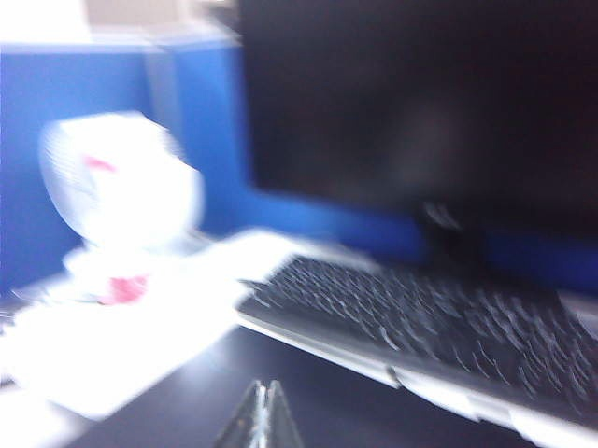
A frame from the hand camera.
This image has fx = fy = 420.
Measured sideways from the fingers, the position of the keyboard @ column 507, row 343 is 8 in right.
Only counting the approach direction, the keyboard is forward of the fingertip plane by 10 in.
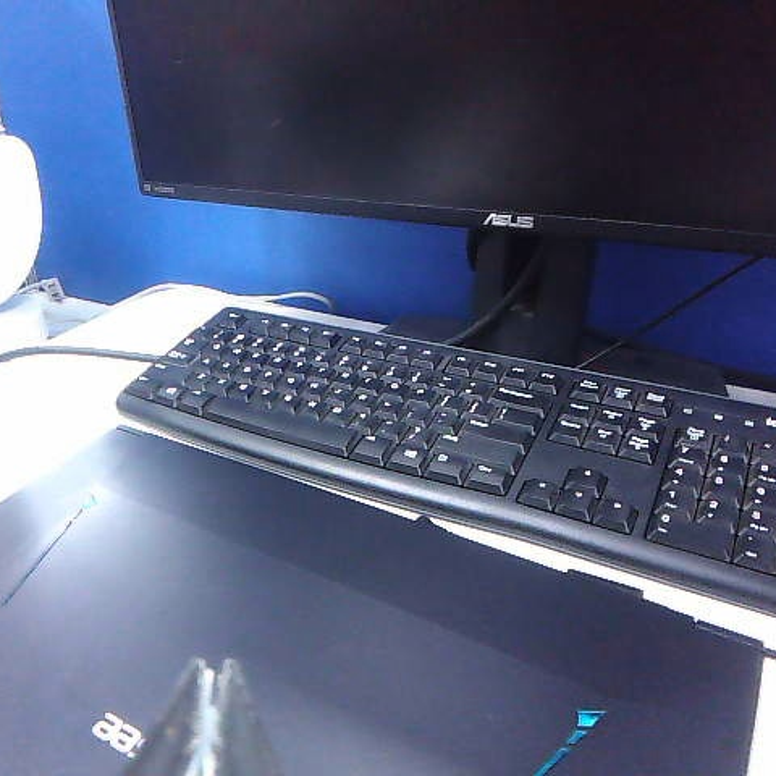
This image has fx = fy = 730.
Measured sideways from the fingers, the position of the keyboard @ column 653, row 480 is 8 in right.
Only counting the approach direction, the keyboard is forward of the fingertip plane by 10 in.
